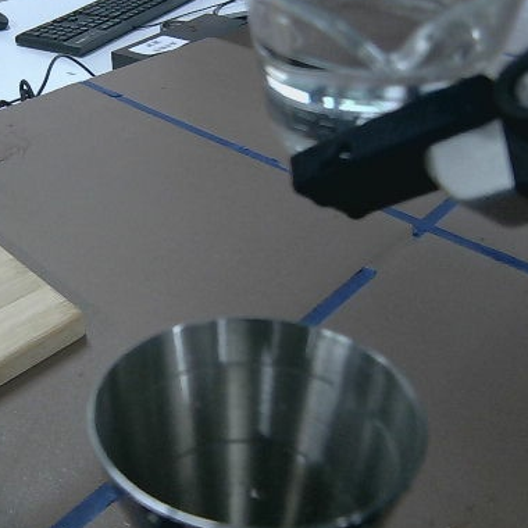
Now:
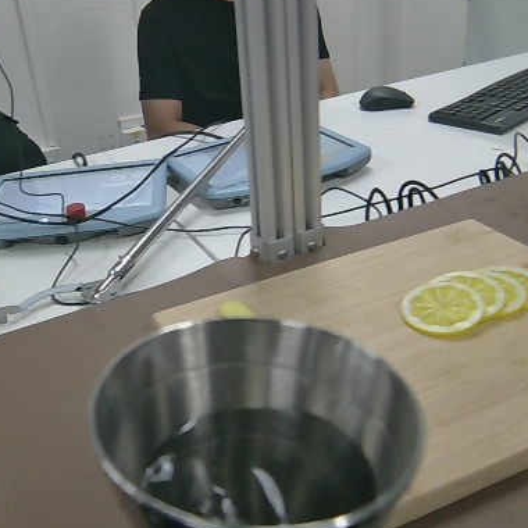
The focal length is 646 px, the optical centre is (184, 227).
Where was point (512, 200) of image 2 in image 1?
out of view
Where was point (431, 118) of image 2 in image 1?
[17, 41]
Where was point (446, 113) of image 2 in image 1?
[32, 34]
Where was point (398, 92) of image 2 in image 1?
out of view
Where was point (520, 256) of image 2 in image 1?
out of view
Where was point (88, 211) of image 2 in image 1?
out of view
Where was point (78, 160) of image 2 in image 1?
out of view
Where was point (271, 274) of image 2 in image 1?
out of view
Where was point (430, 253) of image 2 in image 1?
out of view
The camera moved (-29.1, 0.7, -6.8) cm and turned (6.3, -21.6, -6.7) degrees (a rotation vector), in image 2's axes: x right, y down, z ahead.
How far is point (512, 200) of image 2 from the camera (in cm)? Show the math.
Match in image 1: out of view, so can't triangulate
Depth ~ 67.9 cm
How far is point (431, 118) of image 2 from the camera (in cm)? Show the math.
Match in image 1: (17, 41)
Lens distortion: small
Without the rotation = (17, 41) rotated by (-6.3, 21.6, 6.7) degrees = (283, 116)
Parallax in x = 283 - 431 = -148 px
Pixels from centre = 283 - 184 = 99 px
Depth = (focal length * move right - pixels from centre * move ahead) / parallax = (646 * (-29.1) - 99 * (-6.8)) / (-148) = (-18798.6 - (-673.2)) / (-148) = -18125.4 / (-148) = 122.5 cm
